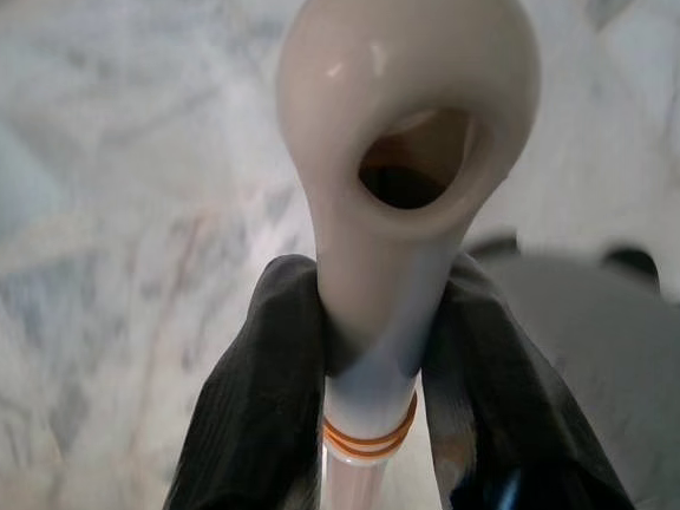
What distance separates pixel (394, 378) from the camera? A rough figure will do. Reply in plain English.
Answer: The camera is separated from pixel (394, 378) by 9 cm.
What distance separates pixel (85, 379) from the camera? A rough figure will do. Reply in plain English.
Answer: The camera is separated from pixel (85, 379) by 70 cm.
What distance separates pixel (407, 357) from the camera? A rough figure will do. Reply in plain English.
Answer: The camera is separated from pixel (407, 357) by 8 cm.
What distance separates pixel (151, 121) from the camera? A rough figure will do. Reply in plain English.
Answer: The camera is separated from pixel (151, 121) by 65 cm.
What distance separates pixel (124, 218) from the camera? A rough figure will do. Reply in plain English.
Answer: The camera is separated from pixel (124, 218) by 67 cm.
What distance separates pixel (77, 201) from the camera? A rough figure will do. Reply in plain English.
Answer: The camera is separated from pixel (77, 201) by 67 cm.
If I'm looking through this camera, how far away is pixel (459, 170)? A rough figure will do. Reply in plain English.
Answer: The camera's distance to pixel (459, 170) comes out to 6 cm.
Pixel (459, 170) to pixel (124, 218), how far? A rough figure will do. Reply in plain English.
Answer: The direct distance between pixel (459, 170) and pixel (124, 218) works out to 68 cm.
